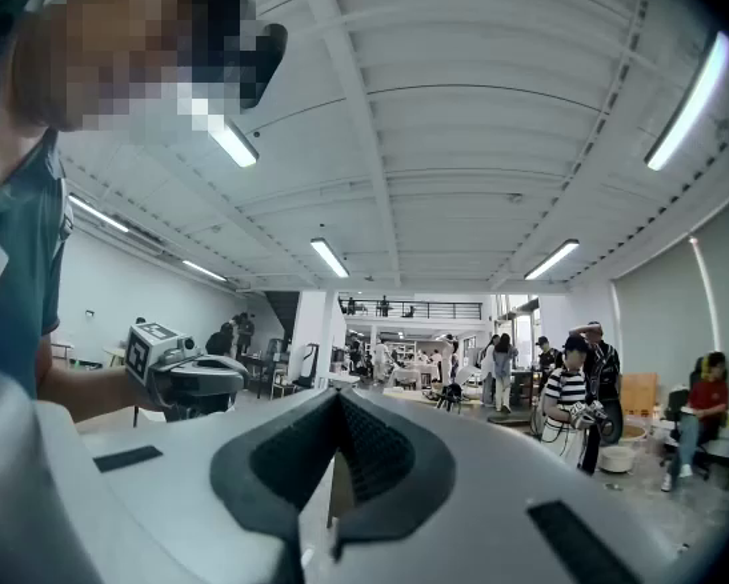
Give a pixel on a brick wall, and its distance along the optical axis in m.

brick wall not found

